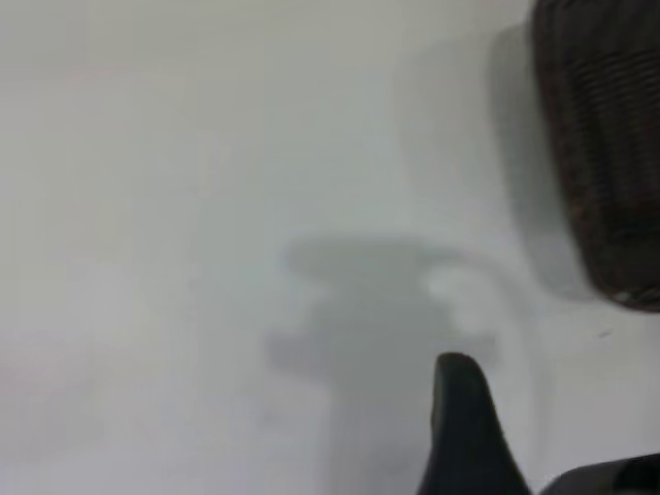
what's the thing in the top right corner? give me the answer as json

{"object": "dark brown woven-looking item with rounded corners"}

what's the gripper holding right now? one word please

nothing

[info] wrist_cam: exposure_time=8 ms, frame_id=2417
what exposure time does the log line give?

the exposure time is 8 ms.

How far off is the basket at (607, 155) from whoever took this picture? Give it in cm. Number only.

43.5

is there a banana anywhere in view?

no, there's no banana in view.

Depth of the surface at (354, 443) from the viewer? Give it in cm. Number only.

45.8

